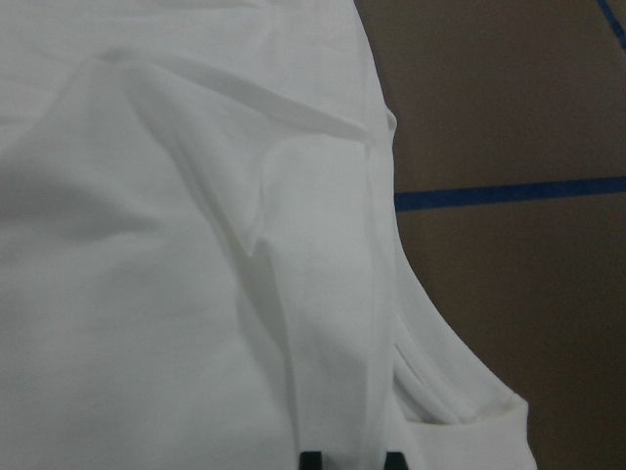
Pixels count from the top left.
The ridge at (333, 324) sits 0.17 m from the camera.
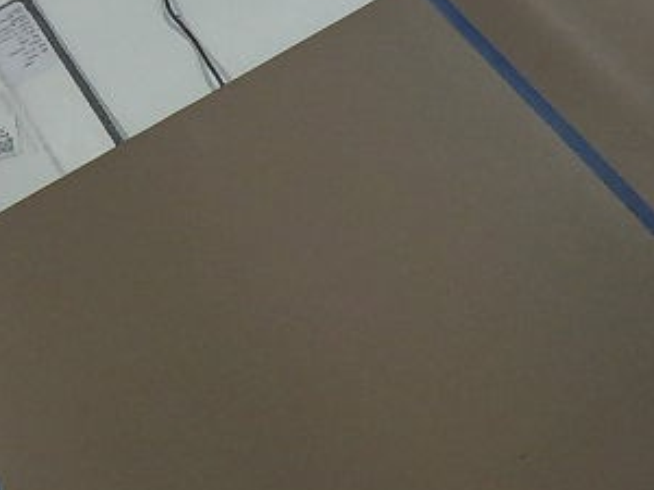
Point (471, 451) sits 0.54 m from the camera.
